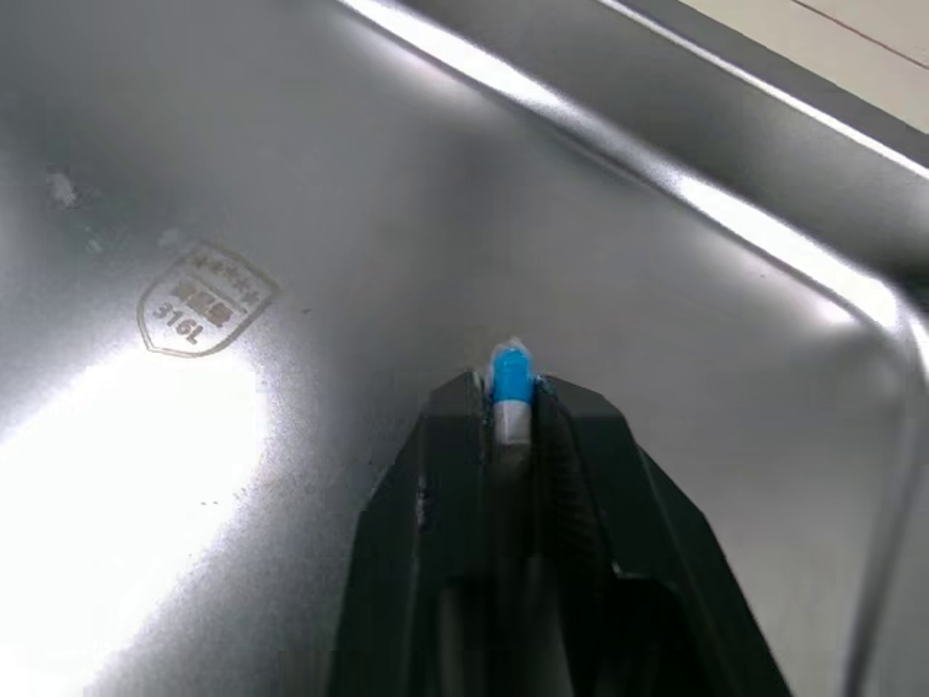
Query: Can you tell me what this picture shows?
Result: A dark gripper holds a small blue and white object above a shiny metal surface with a raised rim.
Query: I want to know how far the shield-shaped stamp at pixel (201, 298) is from the camera. (in cm)
Result: That's 11cm.
Query: Is the shield-shaped stamp at pixel (201, 298)'s width bigger than 4.9cm? True or false?
Result: False.
Query: Find the depth of the blue-white capsule at pixel (508, 378). (in cm)
Result: Looks like 10cm.
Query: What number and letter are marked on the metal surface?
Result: 316L
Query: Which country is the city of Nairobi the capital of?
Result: Nairobi is the capital of Kenya.
